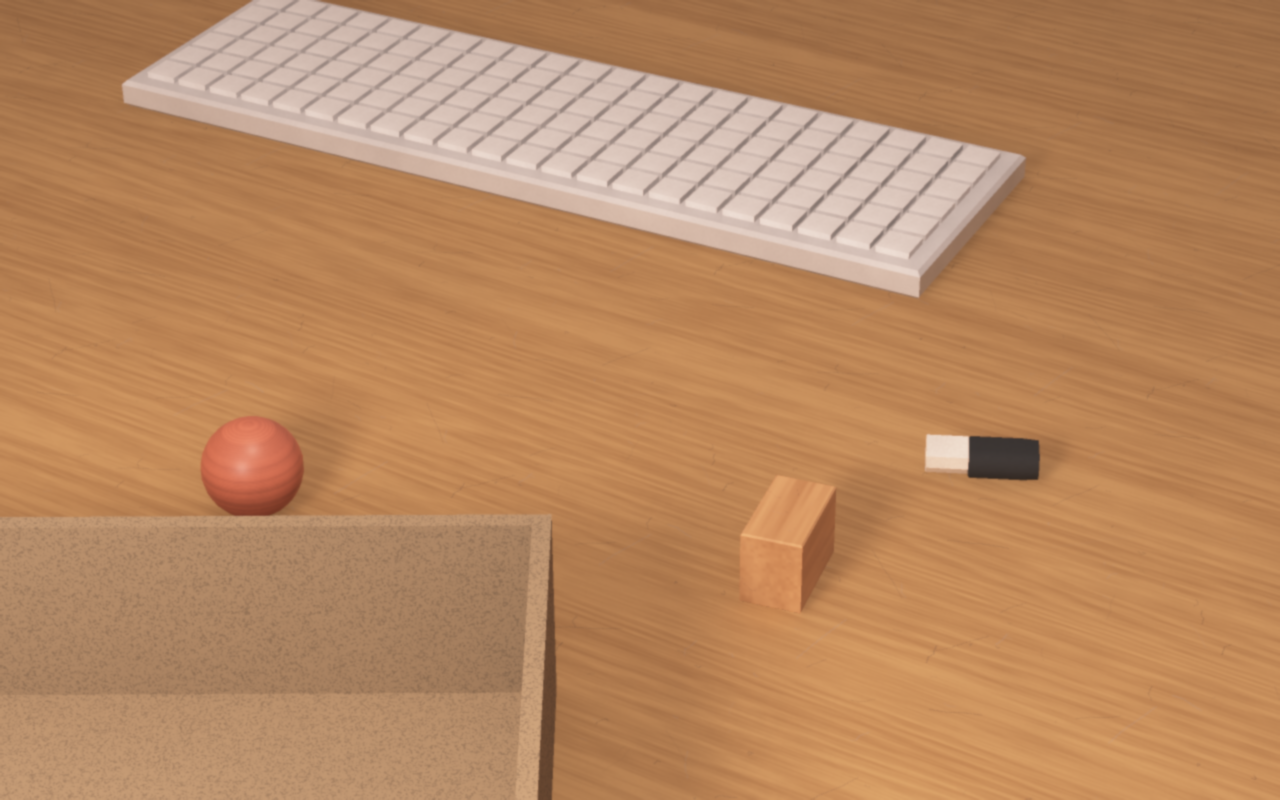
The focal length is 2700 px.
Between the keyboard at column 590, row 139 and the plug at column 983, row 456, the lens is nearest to the plug.
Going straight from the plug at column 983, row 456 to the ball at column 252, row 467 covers 11 inches.
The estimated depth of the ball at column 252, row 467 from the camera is 41 inches.
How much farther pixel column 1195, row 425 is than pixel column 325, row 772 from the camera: 7 inches.
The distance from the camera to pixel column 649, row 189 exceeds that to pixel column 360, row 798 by 14 inches.
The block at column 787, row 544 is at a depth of 39 inches.
